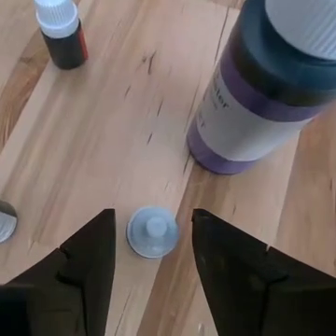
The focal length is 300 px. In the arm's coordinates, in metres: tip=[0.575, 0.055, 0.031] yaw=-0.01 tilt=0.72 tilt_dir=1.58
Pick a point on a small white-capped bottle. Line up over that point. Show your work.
Small white-capped bottle: pixel (152, 231)
Spot straight below the gripper: (152, 231)
Gap right in the picture ≈ -0.002 m
Gap up in the picture ≈ -0.006 m
Picture right, in the arm's axes = (cos(yaw), sin(yaw)) = (cos(-0.01), sin(-0.01)) = (1.000, -0.010)
Picture up, in the arm's axes = (-sin(yaw), cos(yaw)) = (0.010, 1.000)
Move = gap right × picture right + gap up × picture up = -0.002 × (1.000, -0.010) + (-0.006) × (0.010, 1.000) = (-0.002, -0.006) m
Target = tip + move = (0.575, 0.055) + (-0.002, -0.006) = (0.573, 0.049) m
Length of the move = √((-0.002)² + (-0.006)²) = 0.006 m
Already lined up (within 0.02 m)? 0.006 < 0.02, so yes
